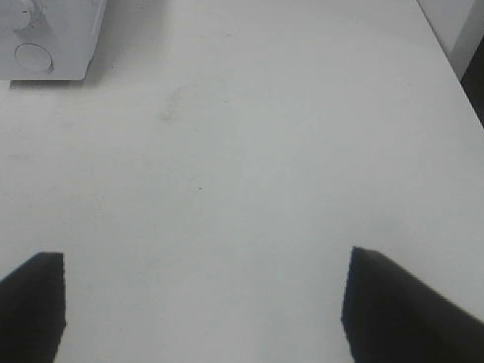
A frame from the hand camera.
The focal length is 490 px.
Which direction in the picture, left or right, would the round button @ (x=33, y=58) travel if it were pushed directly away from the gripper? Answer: left
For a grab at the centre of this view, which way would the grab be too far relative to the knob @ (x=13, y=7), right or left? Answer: right
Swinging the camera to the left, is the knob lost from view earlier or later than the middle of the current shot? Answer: later
